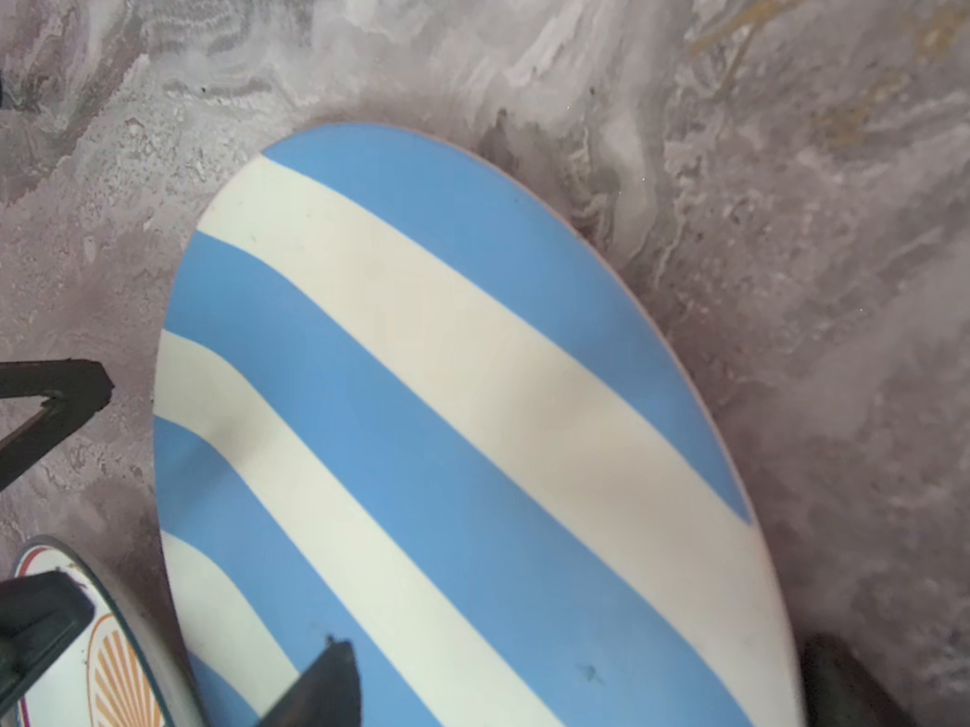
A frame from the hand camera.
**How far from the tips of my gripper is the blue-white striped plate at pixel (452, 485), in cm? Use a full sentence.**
Distance from the claw tips to the blue-white striped plate at pixel (452, 485) is estimated at 4.5 centimetres.

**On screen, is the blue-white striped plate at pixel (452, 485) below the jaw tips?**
No.

